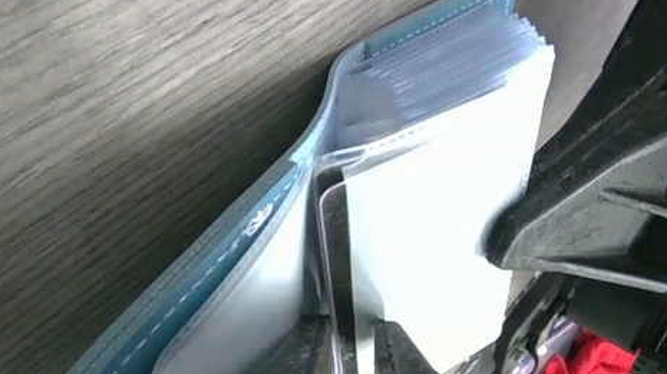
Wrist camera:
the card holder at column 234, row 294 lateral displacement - left 0.8 in
